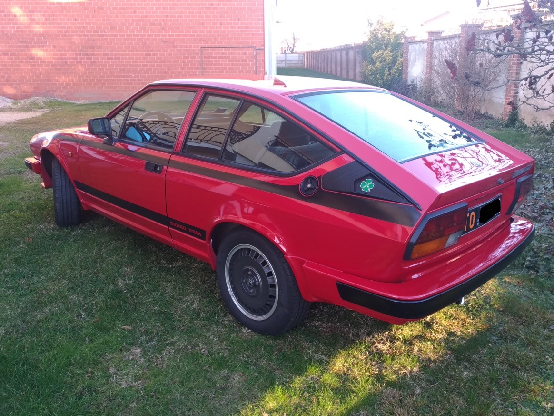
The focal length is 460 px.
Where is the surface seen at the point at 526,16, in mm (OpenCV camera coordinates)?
(3459, -2651, 6441)

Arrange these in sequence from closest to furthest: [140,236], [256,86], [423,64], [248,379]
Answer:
[248,379]
[256,86]
[140,236]
[423,64]

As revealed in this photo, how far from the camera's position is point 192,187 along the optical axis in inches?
126

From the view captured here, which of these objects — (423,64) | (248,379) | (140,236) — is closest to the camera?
(248,379)

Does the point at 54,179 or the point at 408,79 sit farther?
the point at 408,79

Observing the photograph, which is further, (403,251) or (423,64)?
(423,64)

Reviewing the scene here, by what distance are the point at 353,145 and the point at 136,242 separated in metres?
2.73

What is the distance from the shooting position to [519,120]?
10.2m

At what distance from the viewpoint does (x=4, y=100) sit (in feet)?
54.3

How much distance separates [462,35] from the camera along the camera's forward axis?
1173cm

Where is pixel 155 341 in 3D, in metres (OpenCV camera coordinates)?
(-0.78, 0.86, 3.00)

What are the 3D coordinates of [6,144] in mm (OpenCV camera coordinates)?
(-5302, -1240, 9109)

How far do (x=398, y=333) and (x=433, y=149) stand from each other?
121cm

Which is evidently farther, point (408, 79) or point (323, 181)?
point (408, 79)

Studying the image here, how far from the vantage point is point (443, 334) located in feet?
9.93

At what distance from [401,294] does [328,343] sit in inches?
33.0

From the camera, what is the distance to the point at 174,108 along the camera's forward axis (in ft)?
11.9

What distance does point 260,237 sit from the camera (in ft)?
9.32

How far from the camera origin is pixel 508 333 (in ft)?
9.86

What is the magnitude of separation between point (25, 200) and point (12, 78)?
1366 centimetres

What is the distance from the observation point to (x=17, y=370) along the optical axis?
2.70 meters

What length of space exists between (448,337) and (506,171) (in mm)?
1108

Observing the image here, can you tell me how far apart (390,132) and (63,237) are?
3.38m
